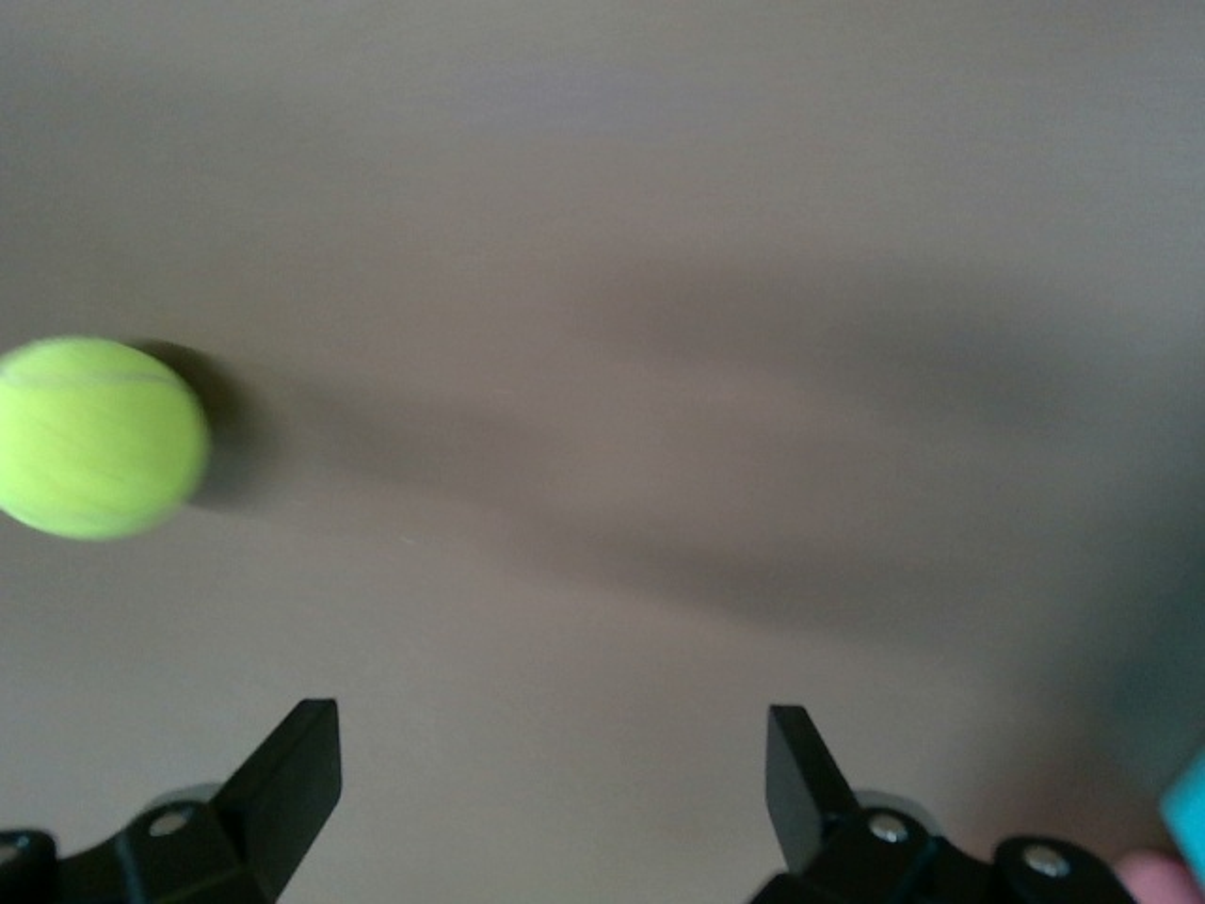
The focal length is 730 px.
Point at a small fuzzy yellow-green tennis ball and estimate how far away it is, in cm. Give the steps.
Pixel: (102, 428)
Opposite edges: (104, 339), (104, 537)
Span in pixels = 537 − 339 = 198 px
Actual span ≈ 6.4 cm
Distance from the camera = focal length × actual span / span in pixels = 730 × 6.4 / 198 = 23.6 cm
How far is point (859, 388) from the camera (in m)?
0.246
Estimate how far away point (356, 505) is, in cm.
28.4
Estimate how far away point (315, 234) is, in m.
0.241
